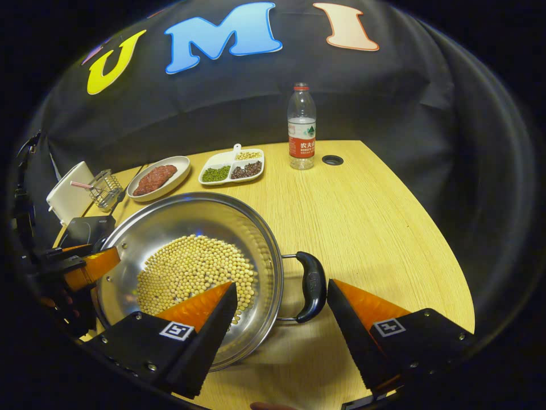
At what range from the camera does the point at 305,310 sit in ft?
0.398

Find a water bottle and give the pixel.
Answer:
(302,128)

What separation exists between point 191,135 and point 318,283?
58.5 cm

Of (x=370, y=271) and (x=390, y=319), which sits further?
(x=370, y=271)

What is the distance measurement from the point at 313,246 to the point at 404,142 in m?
0.530

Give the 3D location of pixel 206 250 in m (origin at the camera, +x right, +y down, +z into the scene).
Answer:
(-0.100, 0.075, 0.250)

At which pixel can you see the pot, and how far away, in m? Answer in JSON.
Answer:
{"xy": [186, 222], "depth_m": 0.267}

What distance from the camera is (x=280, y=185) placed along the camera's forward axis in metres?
0.369

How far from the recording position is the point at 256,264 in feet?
0.701

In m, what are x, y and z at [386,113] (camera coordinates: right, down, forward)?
(0.356, -0.335, 0.426)

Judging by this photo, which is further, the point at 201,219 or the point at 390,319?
the point at 201,219

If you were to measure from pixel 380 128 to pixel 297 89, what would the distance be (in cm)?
34.6

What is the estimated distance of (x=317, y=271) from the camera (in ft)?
0.467

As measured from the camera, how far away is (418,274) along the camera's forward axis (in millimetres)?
175

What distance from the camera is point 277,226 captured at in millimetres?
285

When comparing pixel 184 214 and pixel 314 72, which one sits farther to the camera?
pixel 314 72

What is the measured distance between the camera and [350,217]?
0.280 meters

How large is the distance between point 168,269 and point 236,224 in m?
0.137

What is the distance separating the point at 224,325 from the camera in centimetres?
9.6
